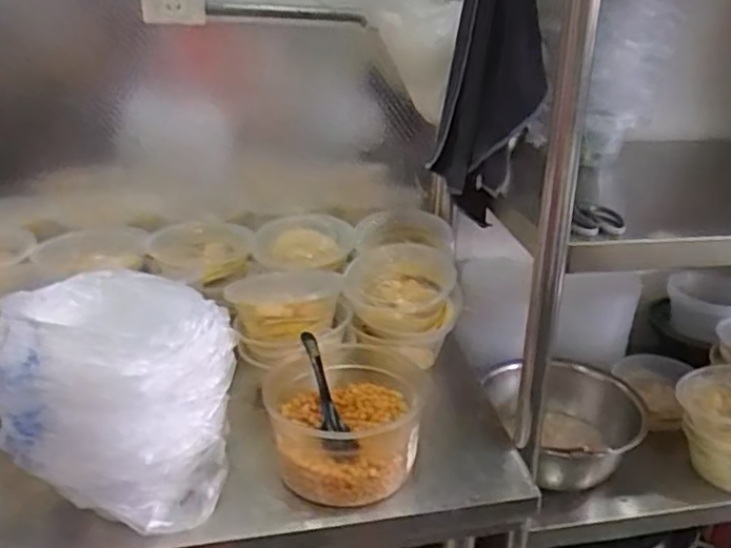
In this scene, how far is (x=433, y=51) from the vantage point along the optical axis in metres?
1.016

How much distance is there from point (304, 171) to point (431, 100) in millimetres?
635

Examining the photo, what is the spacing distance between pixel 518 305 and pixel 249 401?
549 millimetres

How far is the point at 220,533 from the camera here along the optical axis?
2.722 feet

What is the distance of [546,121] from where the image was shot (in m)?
1.164

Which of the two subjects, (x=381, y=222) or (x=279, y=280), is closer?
(x=279, y=280)

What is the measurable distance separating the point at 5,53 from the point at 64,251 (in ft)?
1.629

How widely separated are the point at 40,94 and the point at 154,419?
3.025ft

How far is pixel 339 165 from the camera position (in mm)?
1613

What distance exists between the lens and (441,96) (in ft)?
3.447

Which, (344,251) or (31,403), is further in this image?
(344,251)

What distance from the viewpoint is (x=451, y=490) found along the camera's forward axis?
878 mm

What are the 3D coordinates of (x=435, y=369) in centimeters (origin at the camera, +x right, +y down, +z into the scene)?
(10.8, 14.6, 110.3)

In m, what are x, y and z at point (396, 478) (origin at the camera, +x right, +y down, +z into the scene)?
(0.038, 0.243, 0.865)

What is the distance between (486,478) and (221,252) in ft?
1.927

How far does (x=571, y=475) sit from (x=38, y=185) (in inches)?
44.10

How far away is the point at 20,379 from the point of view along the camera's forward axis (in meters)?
0.730

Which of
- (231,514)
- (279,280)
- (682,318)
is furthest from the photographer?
(682,318)

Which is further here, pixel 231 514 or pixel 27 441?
pixel 231 514

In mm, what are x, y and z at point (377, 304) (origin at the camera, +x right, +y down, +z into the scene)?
(20, 46, 1104)

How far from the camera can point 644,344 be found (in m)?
1.508

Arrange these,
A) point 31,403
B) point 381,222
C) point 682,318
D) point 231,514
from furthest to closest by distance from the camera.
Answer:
point 682,318 > point 381,222 > point 231,514 > point 31,403

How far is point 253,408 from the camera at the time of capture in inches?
42.19
